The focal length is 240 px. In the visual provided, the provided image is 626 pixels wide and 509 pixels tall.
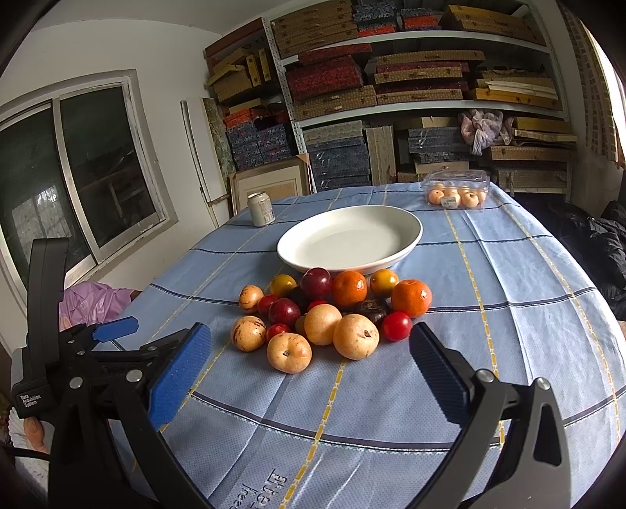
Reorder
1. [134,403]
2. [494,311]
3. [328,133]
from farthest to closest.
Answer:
[328,133]
[494,311]
[134,403]

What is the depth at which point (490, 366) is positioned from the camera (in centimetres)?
16.5

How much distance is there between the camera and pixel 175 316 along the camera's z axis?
36.8cm

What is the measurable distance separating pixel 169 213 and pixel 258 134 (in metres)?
0.863

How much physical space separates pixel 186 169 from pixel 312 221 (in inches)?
53.67

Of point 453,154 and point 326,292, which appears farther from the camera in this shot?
point 453,154

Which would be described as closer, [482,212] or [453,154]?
[482,212]

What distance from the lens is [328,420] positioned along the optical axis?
175 mm

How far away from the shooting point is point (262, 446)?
161 millimetres

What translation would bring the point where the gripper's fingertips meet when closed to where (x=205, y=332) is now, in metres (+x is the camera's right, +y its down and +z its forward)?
(-0.051, 0.000, -0.025)

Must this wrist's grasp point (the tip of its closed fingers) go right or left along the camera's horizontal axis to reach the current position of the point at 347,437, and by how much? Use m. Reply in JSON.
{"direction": "right", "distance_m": 0.030}

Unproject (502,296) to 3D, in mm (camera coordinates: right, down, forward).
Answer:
(245, 50, 229)

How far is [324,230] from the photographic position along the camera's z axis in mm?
507

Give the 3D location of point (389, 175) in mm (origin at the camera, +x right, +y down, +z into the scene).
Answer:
(513, -525, 1411)

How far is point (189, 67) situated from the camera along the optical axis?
4.152 feet

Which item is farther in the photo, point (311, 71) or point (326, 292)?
point (311, 71)

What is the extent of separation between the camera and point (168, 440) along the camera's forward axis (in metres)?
0.164

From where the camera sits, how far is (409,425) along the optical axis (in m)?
0.150

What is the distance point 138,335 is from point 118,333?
19.1 cm

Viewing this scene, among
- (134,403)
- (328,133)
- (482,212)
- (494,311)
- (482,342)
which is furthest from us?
(328,133)

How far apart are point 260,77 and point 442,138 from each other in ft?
4.270

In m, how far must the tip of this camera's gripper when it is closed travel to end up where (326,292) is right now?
0.159

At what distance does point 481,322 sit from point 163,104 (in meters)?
1.891

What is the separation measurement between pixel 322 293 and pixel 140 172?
1.571m

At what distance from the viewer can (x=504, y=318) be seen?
203 mm

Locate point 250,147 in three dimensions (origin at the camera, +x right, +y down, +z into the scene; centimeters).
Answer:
(-45.2, -84.6, 167.9)

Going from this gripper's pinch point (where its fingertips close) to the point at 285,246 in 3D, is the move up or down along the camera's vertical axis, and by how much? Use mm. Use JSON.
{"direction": "up", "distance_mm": 58}
